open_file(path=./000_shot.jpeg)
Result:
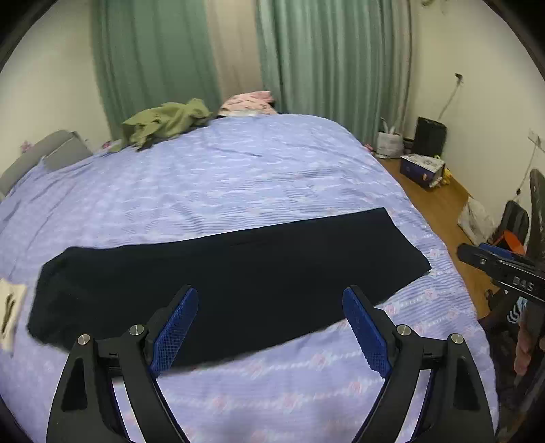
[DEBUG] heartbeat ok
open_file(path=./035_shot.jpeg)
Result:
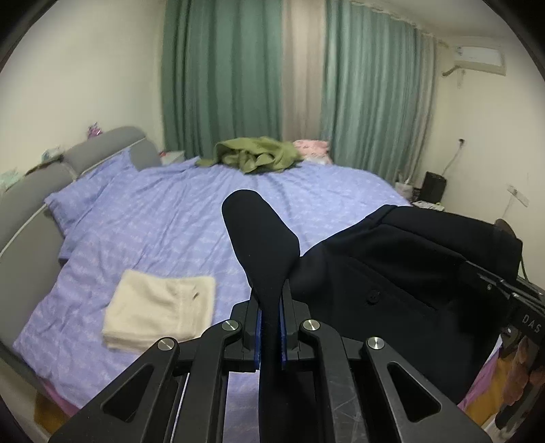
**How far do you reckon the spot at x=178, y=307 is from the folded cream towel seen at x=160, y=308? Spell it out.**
five centimetres

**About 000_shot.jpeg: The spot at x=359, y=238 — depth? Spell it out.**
thirty-eight centimetres

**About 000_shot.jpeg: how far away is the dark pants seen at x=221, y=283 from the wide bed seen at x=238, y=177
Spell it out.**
thirty-three centimetres

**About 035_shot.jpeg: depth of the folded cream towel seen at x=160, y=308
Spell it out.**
forty-eight centimetres

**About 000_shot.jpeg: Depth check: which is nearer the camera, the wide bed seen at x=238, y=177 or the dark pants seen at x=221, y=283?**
the dark pants

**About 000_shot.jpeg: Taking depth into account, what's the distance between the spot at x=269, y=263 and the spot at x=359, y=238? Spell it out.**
eighteen centimetres

